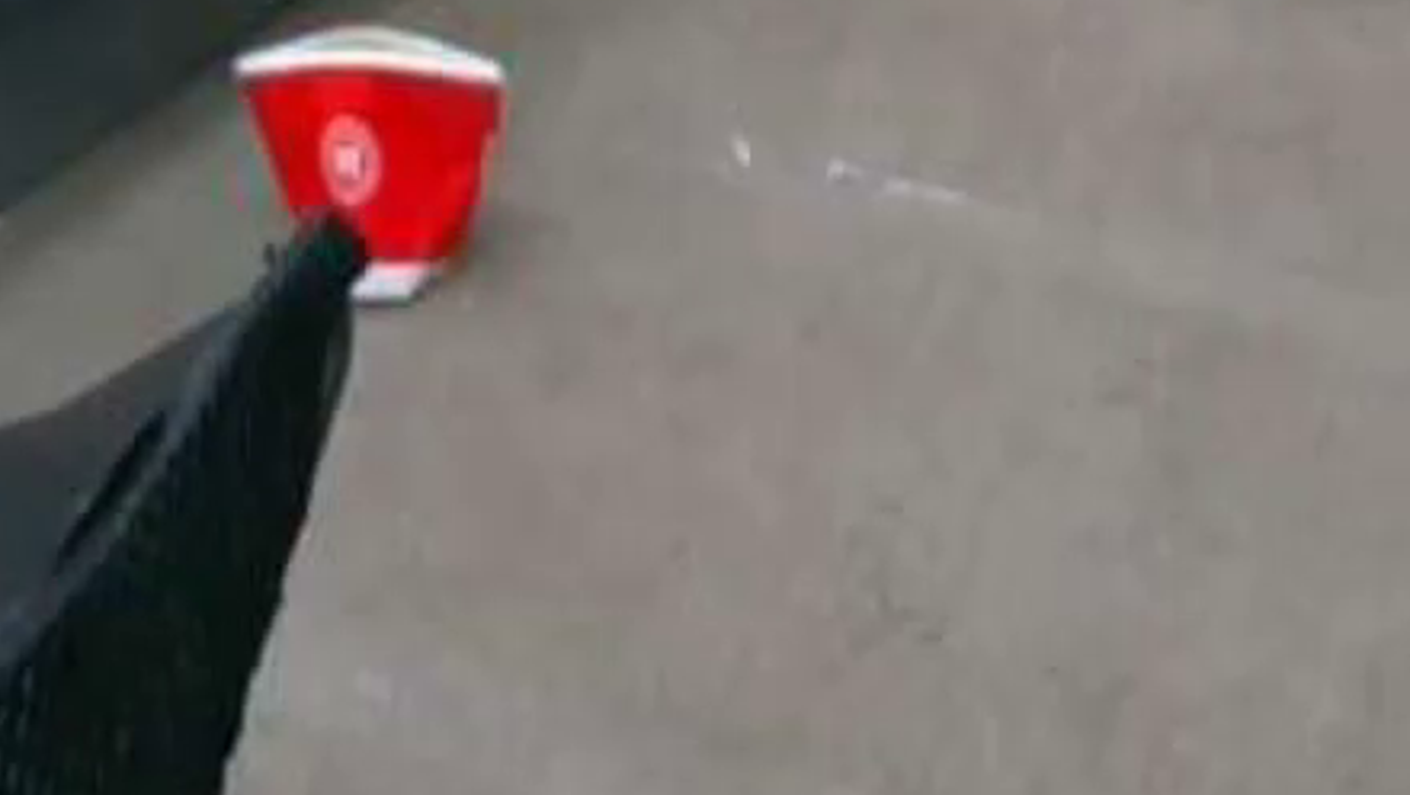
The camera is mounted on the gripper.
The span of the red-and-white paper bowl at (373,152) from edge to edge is 0.137 meters.
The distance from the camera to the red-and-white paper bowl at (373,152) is 0.873 meters.
